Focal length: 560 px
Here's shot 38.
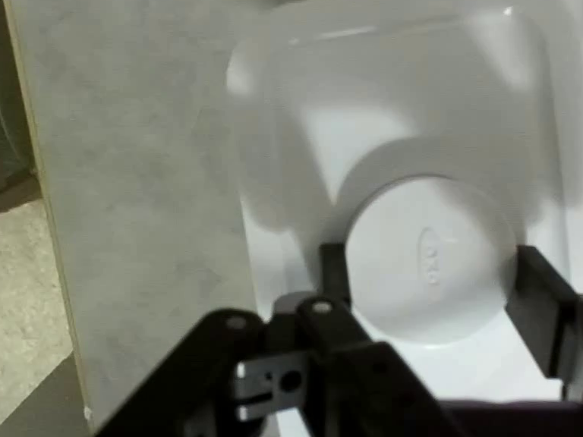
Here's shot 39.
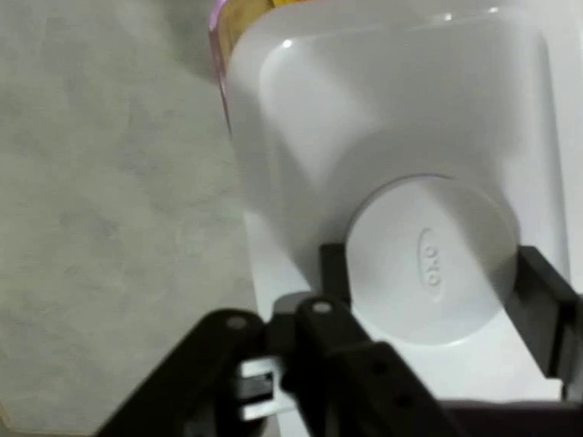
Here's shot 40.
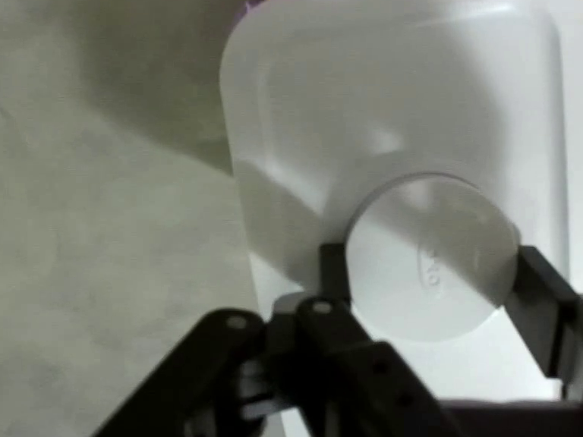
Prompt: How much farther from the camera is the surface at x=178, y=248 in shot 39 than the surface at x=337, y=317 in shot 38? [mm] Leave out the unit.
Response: 367

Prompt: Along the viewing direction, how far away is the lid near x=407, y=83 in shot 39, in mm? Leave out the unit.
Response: 163

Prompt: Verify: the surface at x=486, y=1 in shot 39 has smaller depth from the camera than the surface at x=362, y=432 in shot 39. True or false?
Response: False

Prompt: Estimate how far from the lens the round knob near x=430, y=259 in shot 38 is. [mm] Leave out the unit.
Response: 168

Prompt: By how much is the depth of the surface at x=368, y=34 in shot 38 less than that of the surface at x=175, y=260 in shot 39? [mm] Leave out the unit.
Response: 330

